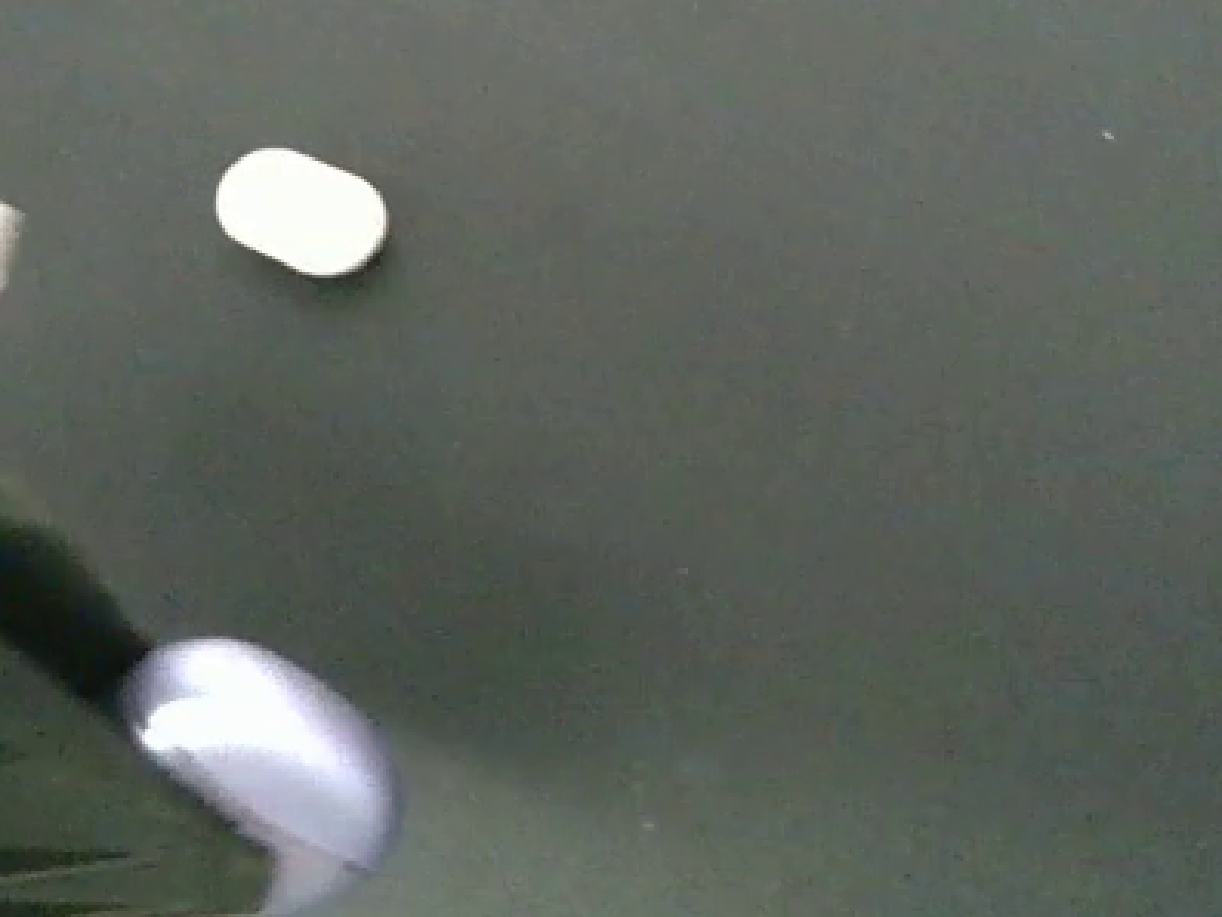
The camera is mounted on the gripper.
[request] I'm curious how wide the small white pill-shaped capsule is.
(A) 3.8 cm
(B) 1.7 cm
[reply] A
